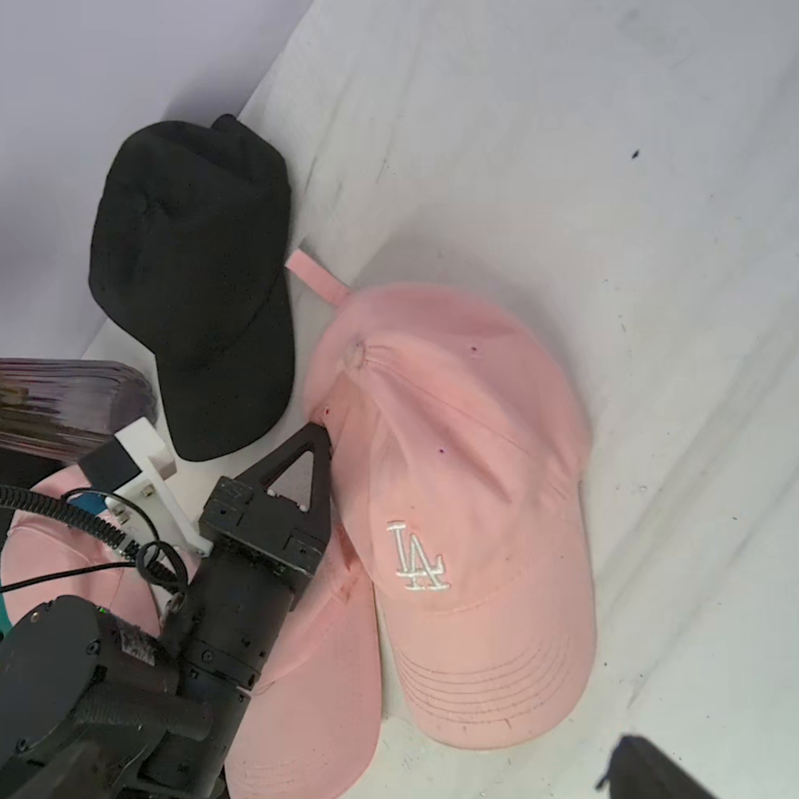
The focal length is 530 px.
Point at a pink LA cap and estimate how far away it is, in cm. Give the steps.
Location: (436, 391)
Edges: (339, 518), (589, 442)
Size in pixels = sqrt((589 - 339)^2 + (518 - 442)^2) = 261 px
True size: about 14.9 cm
Depth = focal length * true size / size in pixels = 530 * 14.9 / 261 = 30.3 cm
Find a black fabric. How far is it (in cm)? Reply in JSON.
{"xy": [193, 216], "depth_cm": 40.1}
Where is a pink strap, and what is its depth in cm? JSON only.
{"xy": [315, 275], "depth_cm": 43.2}
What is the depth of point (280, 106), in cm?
46.3
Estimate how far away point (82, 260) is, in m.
0.573
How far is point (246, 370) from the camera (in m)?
0.457
